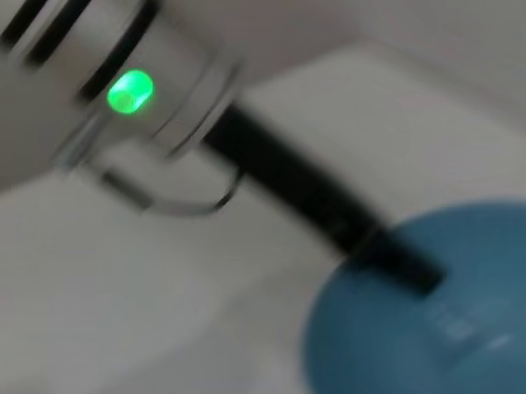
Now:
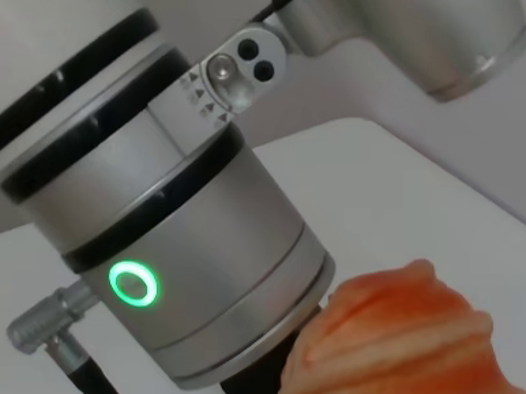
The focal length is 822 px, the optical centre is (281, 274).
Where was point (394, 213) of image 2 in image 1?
[421, 98]
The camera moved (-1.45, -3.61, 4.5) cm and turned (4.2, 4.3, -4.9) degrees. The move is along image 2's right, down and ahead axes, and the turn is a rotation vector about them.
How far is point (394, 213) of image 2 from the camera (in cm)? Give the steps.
In image 1: (421, 98)
Lens distortion: small
With the camera's turn undone = (421, 98) rotated by (-4.2, -4.3, 4.9) degrees = (369, 171)
Parallax in y = 171 − 213 = -42 px
Pixels from centre = 171 − 274 = -103 px
Depth = (focal length × move down − pixels from centre × move ahead) ÷ parallax = (822 × (-3.61) − (-103) × 4.5) ÷ (-42) = (-2967.42 − (-463.5)) ÷ (-42) = -2503.92 ÷ (-42) = 59.6 cm
